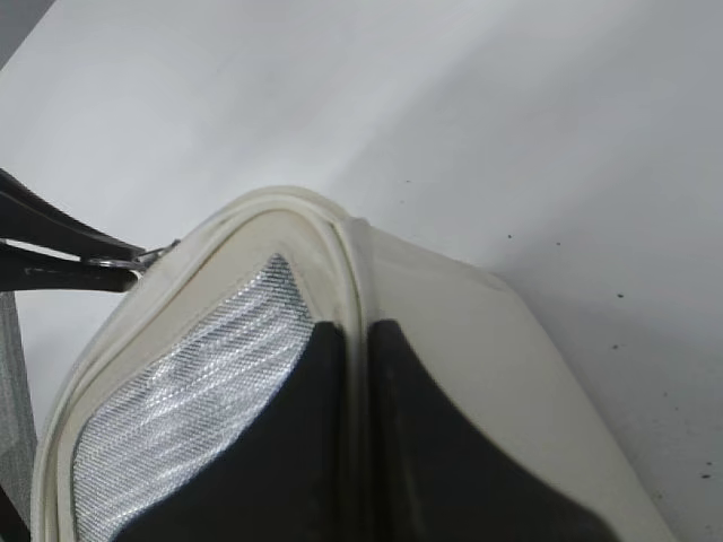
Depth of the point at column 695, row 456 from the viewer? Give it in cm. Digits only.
19.8
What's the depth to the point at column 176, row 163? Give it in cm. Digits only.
40.3
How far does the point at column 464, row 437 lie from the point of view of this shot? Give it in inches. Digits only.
3.0
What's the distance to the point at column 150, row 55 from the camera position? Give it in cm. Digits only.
43.5
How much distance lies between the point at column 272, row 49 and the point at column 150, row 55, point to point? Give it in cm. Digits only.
14.1
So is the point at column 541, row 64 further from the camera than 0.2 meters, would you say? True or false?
true
